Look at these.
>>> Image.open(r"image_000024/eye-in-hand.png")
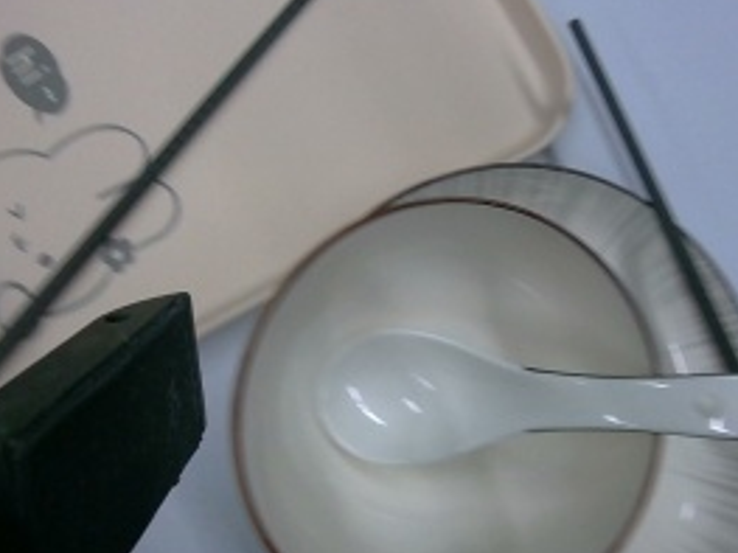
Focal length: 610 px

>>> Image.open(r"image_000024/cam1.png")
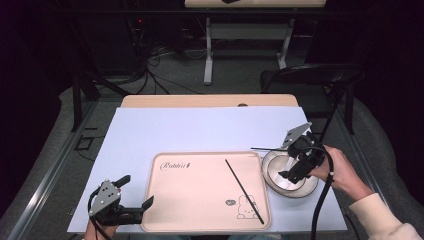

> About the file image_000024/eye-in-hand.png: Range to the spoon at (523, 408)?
17.5 centimetres
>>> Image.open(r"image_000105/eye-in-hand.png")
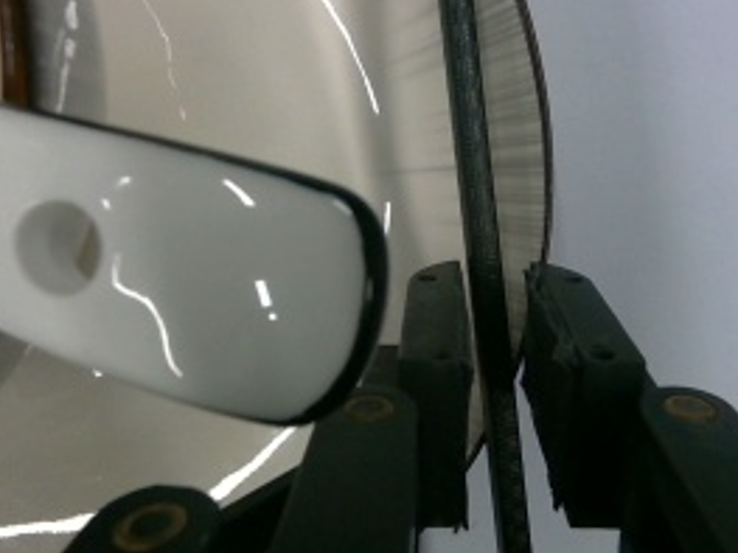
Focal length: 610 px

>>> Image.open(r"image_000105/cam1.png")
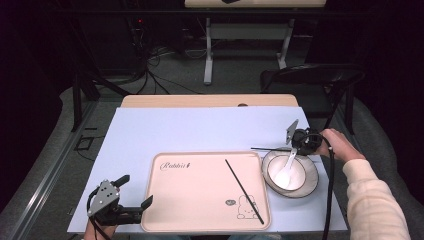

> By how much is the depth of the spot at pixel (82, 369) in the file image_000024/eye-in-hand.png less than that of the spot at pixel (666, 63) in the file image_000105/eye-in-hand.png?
6.1 centimetres
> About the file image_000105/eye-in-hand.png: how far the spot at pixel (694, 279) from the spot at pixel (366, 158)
8.8 centimetres
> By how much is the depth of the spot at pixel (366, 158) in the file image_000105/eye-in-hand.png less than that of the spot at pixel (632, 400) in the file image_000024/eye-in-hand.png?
4.2 centimetres
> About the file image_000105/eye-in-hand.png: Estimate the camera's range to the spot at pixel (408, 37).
10.9 centimetres
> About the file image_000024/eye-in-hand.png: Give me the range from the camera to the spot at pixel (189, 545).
21.9 centimetres
